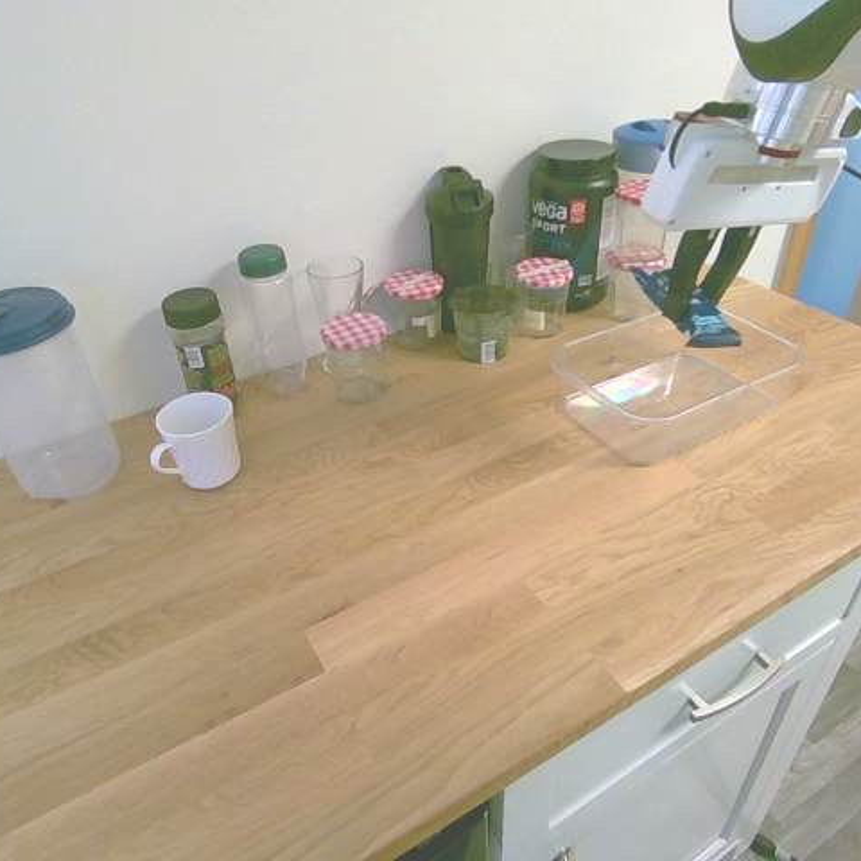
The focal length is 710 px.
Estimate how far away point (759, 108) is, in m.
0.541
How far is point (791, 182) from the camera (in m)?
0.608
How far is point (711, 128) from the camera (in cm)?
54.6
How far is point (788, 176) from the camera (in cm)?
60.5
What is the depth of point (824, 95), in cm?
52.6
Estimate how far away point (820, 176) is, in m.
0.622
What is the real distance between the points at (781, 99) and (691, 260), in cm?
14.2
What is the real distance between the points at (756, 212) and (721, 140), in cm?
9.7
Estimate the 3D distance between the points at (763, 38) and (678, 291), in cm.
25.7
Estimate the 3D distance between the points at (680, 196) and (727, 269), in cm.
13.2
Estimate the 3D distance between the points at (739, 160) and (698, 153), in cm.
4.9
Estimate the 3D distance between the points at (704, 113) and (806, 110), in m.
0.076
